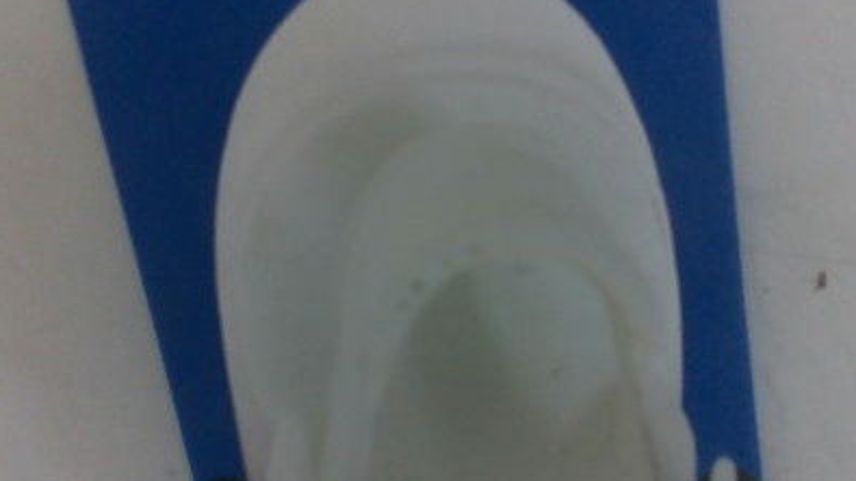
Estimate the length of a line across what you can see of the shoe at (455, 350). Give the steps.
Physical size ≈ 6.9 cm
Edge pixels: (232, 389), (677, 313)
Size in the image = √((677 − 232)² + (389 − 313)²) = 451 px
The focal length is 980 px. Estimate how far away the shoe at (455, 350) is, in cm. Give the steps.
Distance from the camera = focal length × physical size ÷ size in the image = 980 × 6.9 ÷ 451 = 15.0 cm
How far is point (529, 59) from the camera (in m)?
0.140
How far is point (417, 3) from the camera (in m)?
0.139
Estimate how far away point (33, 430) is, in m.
0.171
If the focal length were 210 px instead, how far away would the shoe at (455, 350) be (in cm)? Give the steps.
Distance from the camera = focal length × physical size ÷ size in the image = 210 × 6.9 ÷ 451 = 3.2 cm
